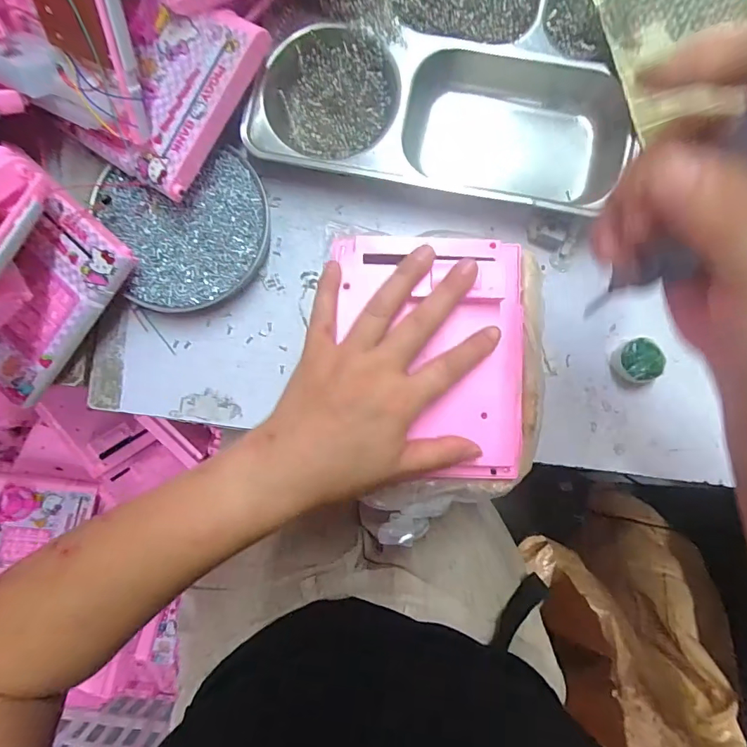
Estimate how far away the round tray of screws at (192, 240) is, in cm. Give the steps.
Opposite edges: (92, 213), (269, 213)
Physical size ~ 13.7 cm
Apparent size = 269 - 92 = 177 px
Focal length ~ 470 px
Depth = focal length * physical size / apparent size = 470 * 13.7 / 177 = 36.4 cm
